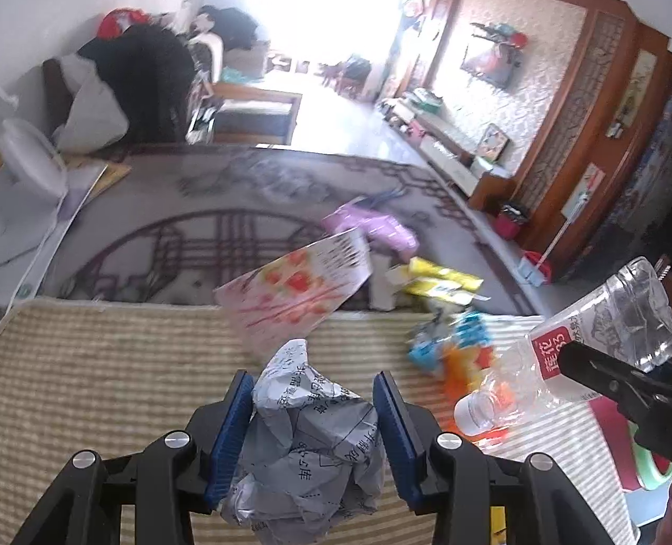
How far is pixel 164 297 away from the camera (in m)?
0.296

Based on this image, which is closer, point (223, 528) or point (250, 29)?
point (223, 528)

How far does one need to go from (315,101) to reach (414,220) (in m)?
3.858

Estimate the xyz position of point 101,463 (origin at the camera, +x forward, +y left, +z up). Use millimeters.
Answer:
(53, 57, -46)

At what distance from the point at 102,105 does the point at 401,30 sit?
490.8 cm

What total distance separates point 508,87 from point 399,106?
56.25 inches

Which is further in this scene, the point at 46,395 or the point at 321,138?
the point at 321,138

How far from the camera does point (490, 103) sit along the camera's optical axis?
259.7 cm

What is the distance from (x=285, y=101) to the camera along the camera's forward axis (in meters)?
1.799

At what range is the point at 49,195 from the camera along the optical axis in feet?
0.943

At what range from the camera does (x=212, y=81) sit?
1571 millimetres

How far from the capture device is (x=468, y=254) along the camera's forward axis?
0.511 m

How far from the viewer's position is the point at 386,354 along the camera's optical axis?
0.318 m

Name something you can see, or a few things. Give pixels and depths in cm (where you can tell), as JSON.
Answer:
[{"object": "checked mat", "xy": [103, 393], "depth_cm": 20.5}, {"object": "white fan", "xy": [19, 193]}, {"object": "pink strawberry snack box", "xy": [298, 287], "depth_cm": 28.9}, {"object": "yellow packet", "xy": [445, 287], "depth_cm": 36.5}, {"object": "pink bag", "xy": [377, 224], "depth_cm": 40.9}]

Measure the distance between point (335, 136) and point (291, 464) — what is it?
3.128 metres

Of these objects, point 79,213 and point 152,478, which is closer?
point 152,478

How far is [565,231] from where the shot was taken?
1.931m

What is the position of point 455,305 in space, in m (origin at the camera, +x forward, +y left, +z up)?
(0.403, -0.156, -0.041)
